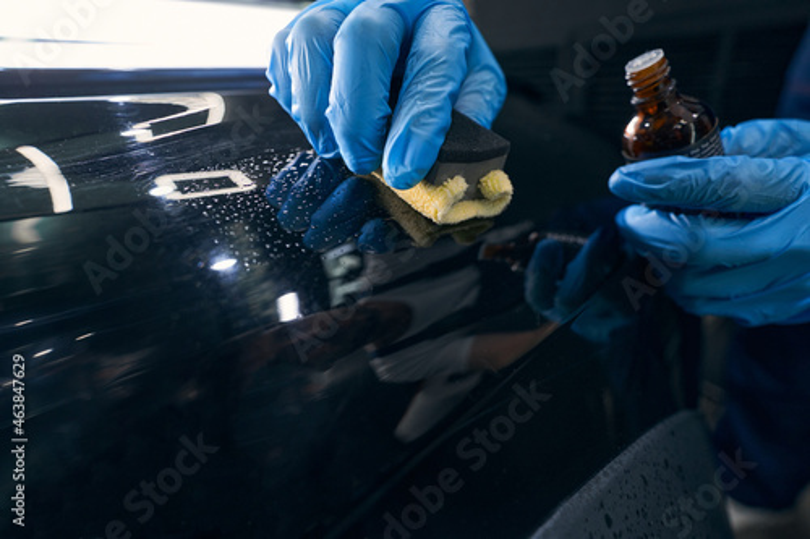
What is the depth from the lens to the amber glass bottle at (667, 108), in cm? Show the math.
Edges: (659, 49), (659, 158)
True span parallel to the image plane ~ 5.6 cm
Span in pixels = 158 - 49 = 109 px
Focal length ~ 640 px
Depth = focal length * true span / span in pixels = 640 * 5.6 / 109 = 32.9 cm
